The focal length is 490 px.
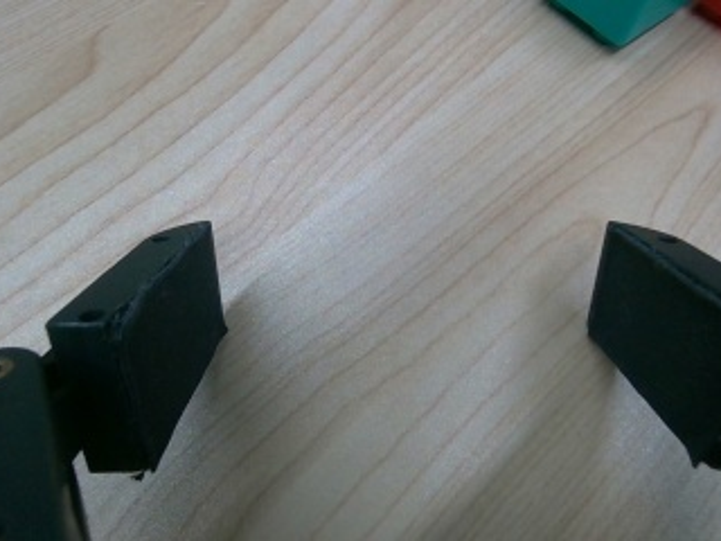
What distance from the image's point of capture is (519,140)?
12.2 cm

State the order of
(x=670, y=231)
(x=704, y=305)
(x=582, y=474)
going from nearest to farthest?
(x=704, y=305) < (x=582, y=474) < (x=670, y=231)

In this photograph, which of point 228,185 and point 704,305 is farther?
point 228,185

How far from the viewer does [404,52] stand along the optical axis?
13.4cm

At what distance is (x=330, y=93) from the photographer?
0.129 metres

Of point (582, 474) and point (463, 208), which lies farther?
point (463, 208)

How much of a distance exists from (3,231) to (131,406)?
80 mm

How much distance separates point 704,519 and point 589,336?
38mm

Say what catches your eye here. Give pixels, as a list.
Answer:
- teal brick (613, 12)

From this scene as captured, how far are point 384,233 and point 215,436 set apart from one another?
0.055m

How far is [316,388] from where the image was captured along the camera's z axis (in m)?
0.099

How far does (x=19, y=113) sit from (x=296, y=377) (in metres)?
0.101

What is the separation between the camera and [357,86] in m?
0.130

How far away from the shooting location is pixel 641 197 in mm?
116

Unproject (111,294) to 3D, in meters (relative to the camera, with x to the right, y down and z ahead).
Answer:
(-0.032, 0.003, 0.064)

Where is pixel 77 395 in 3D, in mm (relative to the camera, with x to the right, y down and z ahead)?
(-34, 15, 60)

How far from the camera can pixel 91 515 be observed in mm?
90

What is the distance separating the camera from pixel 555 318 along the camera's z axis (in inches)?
4.09
